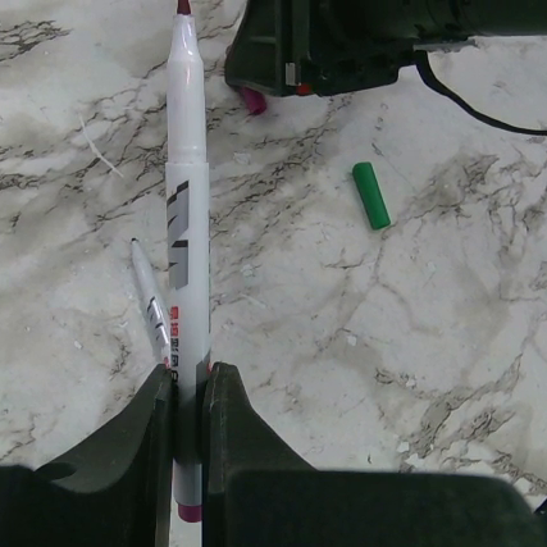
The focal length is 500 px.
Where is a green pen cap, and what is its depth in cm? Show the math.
Position in the image: (363, 172)
Opposite edges: (360, 163), (382, 229)
Apparent size = √((382 - 360)² + (229 - 163)²) = 70 px
True size ≈ 4.3 cm
Depth = focal length · true size / apparent size = 500 · 4.3 / 70 = 30.7 cm
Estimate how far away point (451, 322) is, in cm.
31.8
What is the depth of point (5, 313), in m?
0.229
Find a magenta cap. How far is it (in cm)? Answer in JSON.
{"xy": [190, 513], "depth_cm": 12.7}
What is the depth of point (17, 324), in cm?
22.9
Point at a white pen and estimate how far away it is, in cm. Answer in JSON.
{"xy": [186, 169], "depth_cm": 10.8}
